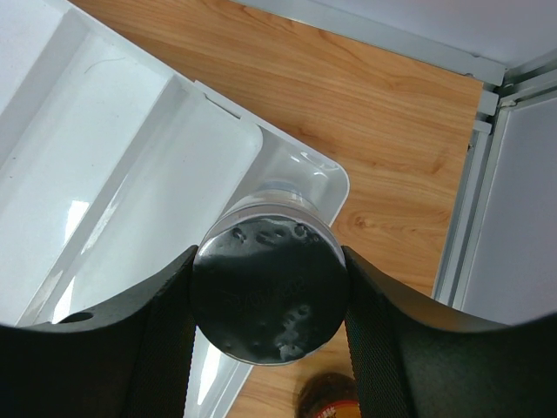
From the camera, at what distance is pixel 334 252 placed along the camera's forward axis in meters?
0.110

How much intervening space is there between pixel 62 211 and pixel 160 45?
0.497ft

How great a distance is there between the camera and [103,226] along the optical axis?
0.263 m

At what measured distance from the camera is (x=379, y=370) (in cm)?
8.4

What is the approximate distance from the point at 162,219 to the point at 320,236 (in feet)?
0.631

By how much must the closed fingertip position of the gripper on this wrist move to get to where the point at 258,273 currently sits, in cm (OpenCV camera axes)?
(-0.4, 0.1, -4.0)

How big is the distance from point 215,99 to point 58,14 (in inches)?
5.51

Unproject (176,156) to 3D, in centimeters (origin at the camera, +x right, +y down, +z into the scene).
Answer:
(-7.9, -4.1, 26.9)

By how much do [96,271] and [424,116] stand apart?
30.7 centimetres

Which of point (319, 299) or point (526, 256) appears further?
point (526, 256)

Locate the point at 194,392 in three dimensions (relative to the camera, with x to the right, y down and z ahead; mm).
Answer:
(-68, 156, 281)

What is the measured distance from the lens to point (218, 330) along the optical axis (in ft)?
0.370

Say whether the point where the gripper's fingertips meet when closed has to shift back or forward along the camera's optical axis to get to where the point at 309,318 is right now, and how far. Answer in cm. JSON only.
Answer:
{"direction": "back", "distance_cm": 3.7}

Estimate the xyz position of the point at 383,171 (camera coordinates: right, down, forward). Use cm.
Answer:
(9.6, -3.2, 29.7)

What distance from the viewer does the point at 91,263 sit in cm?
26.4

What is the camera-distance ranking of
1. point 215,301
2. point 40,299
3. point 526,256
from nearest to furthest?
point 215,301 < point 40,299 < point 526,256

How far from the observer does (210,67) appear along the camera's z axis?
0.273m

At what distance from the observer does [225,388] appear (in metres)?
0.274

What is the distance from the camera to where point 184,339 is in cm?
10.3

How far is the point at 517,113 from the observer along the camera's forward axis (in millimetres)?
332

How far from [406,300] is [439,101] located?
10.74 inches

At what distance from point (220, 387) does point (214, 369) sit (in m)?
0.015

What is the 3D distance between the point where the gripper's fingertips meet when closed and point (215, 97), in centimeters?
13.4

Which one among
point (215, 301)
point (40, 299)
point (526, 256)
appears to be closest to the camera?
point (215, 301)

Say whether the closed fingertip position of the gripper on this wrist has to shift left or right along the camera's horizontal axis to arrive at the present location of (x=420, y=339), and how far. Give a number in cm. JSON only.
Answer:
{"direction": "right", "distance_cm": 2.7}

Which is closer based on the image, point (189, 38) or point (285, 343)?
point (285, 343)

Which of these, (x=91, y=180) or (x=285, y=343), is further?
(x=91, y=180)
